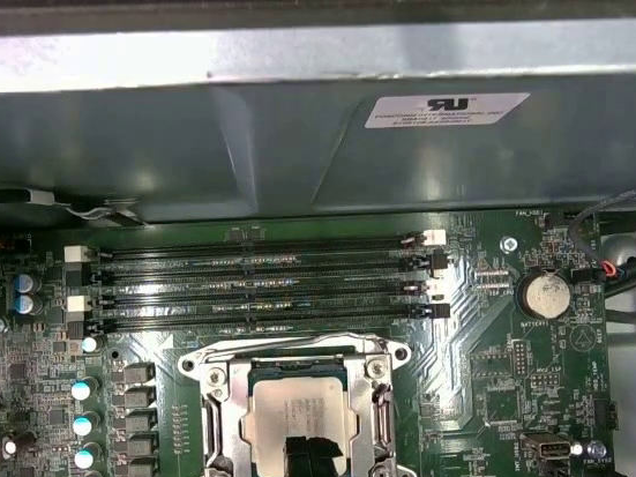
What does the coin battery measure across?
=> 0.024 metres
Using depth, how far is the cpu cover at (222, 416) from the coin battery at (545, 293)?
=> 0.152 metres
